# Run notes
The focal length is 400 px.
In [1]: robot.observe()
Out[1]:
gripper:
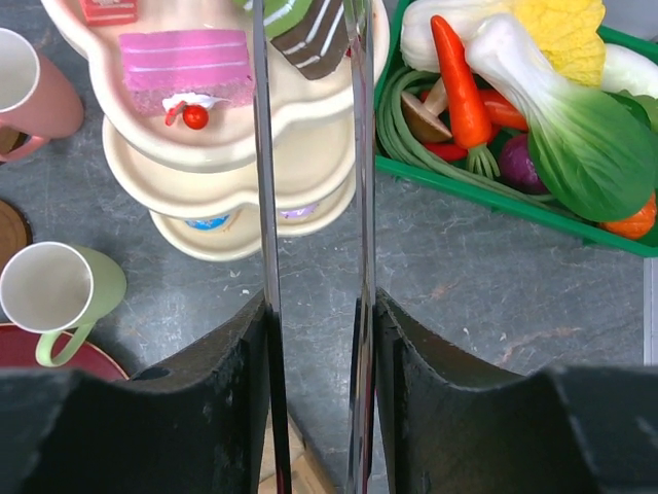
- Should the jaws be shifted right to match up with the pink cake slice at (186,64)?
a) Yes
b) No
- b)
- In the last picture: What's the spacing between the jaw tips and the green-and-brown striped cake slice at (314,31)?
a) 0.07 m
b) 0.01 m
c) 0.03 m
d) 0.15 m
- d)
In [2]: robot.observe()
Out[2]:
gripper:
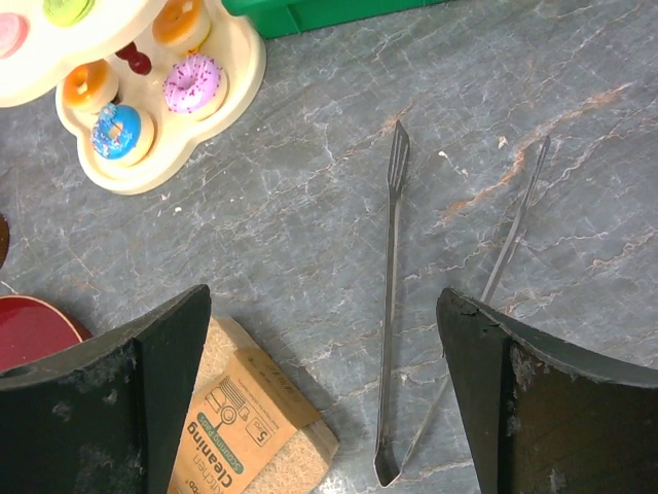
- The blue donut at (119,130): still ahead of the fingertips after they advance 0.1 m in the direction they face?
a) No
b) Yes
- b)
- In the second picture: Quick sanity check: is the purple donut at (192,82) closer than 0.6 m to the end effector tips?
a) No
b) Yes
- b)
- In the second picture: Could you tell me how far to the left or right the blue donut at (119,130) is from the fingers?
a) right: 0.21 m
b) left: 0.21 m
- b)
